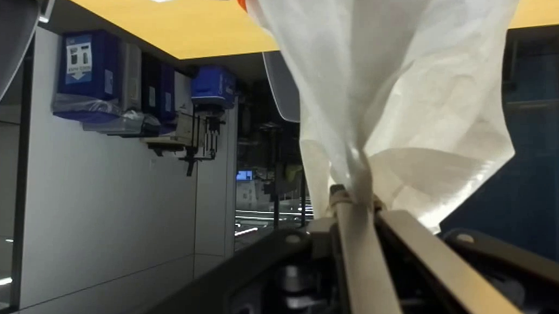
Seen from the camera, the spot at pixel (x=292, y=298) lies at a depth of 0.12 metres.
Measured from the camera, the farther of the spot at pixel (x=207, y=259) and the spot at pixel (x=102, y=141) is the spot at pixel (x=207, y=259).
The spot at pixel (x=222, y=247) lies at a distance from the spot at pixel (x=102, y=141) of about 2.15 metres.
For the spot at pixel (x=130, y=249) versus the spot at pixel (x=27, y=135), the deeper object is the spot at pixel (x=130, y=249).
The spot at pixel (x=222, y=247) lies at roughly 5.22 metres from the camera.
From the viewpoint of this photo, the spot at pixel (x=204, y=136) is 5.07 metres away.
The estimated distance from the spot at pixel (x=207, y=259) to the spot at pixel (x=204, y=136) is 1.62 metres.
